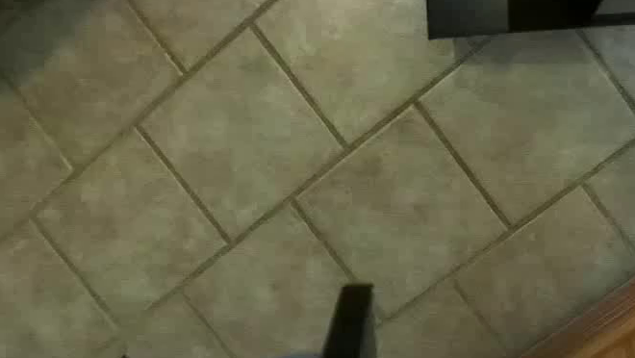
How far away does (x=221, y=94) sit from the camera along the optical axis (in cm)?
140.0

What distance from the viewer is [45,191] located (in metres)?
1.52

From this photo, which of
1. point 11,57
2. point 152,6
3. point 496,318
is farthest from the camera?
point 11,57

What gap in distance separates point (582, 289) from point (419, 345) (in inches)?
12.90

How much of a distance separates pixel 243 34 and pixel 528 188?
0.60m

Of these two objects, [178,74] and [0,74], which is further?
[0,74]

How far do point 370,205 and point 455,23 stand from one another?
1.251ft

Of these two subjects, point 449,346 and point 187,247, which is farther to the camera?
point 187,247

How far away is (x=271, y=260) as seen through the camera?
1.40m

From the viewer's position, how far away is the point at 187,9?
1401mm

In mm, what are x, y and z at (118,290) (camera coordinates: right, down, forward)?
(-393, 227, 1499)

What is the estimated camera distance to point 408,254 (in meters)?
1.32

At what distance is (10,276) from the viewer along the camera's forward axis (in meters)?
1.56

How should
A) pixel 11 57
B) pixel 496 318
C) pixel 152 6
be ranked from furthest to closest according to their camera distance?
pixel 11 57 → pixel 152 6 → pixel 496 318

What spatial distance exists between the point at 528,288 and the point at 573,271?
8.9 centimetres

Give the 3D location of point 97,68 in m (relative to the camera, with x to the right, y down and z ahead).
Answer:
(-0.413, -0.209, 1.464)

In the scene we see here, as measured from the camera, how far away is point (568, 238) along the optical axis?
1.24 metres

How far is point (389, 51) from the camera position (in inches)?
51.22

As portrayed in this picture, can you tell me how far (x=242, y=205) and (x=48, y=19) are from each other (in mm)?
513

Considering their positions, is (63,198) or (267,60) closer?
(267,60)

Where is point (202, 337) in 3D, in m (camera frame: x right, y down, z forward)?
(-0.226, 0.320, 1.458)

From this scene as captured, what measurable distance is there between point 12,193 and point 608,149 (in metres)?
1.18

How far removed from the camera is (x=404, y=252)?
132.7 cm
